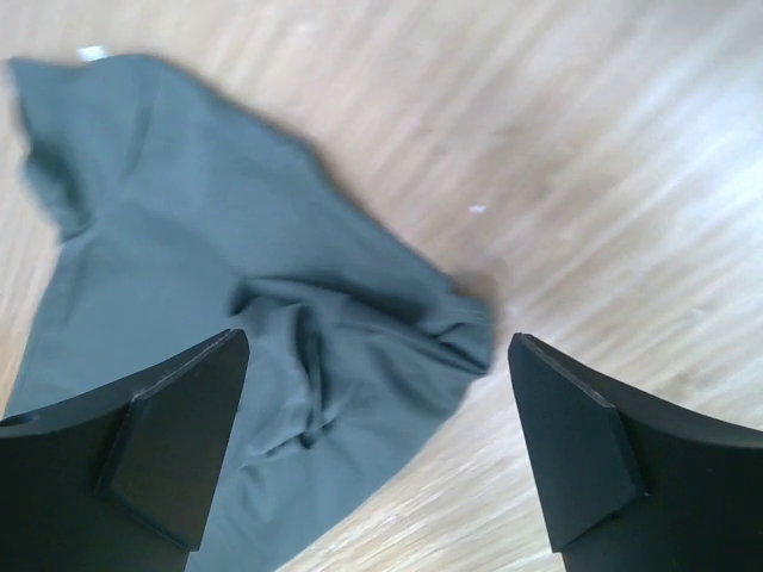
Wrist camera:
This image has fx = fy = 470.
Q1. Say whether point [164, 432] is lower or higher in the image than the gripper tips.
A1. lower

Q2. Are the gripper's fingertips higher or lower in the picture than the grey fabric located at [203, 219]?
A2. lower

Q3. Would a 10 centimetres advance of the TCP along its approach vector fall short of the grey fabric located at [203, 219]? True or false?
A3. true

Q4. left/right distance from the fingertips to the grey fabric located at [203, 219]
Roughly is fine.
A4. 12 centimetres left

